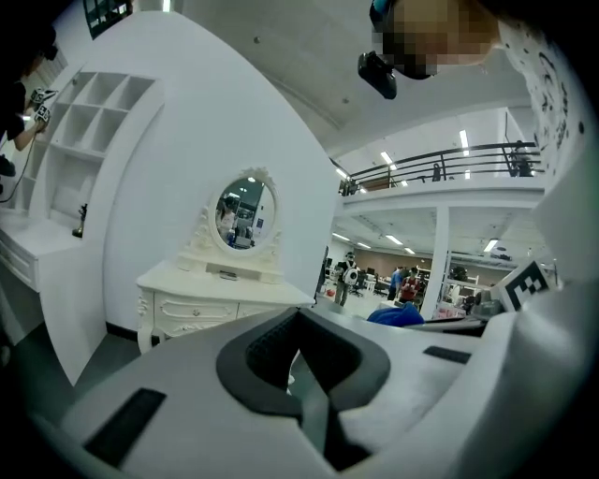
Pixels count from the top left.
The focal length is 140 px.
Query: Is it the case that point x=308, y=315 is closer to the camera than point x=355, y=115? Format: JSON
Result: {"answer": true}
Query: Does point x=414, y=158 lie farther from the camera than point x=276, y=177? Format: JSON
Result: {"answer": true}
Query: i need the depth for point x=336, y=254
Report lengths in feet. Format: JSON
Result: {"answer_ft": 17.6}
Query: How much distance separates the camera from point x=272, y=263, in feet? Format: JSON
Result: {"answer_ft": 3.7}
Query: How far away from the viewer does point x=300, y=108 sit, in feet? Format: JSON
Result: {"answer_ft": 12.4}
